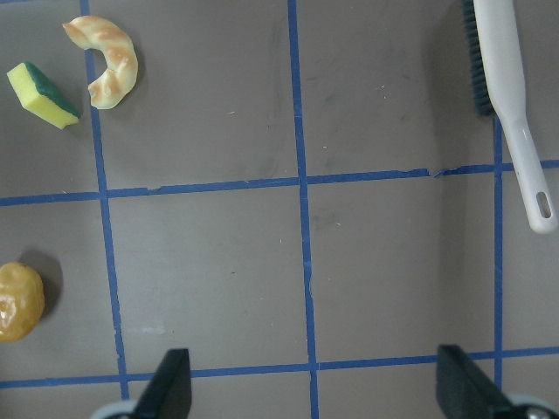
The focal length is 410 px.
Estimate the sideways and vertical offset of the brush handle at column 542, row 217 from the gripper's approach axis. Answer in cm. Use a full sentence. In the end effector's frame, pointing the fingers straight at the brush handle at column 542, row 217 calls for a shift of 25.2 cm right and 2.4 cm up.
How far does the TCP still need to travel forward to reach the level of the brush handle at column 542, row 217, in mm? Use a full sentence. Only counting the approach direction, the brush handle at column 542, row 217 is forward of the fingertip plane by 257 mm.
